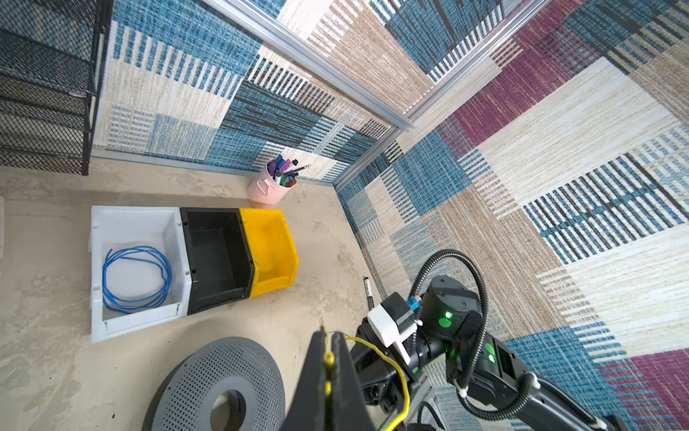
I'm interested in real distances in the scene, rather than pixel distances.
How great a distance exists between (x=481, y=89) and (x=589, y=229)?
441 mm

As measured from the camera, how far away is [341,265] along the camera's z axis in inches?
32.09

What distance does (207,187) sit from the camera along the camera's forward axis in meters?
0.62

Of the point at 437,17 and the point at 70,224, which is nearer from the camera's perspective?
the point at 70,224

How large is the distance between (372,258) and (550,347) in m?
0.56

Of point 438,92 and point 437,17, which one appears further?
point 438,92

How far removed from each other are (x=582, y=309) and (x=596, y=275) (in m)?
0.08

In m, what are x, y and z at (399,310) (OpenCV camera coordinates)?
(0.078, 0.108, 0.273)

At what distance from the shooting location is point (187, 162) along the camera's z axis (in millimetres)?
637

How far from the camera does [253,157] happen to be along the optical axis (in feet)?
2.43

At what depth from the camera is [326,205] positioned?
93.2 centimetres

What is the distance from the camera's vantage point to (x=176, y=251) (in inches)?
17.14

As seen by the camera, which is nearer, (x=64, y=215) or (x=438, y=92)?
(x=64, y=215)

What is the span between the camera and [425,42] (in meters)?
0.62

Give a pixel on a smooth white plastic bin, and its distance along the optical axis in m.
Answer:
(137, 223), 0.435 m

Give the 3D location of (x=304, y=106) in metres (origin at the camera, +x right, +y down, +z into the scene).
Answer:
(-0.072, -0.259, 0.660)

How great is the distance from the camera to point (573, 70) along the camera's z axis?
590mm

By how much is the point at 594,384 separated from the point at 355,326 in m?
0.57
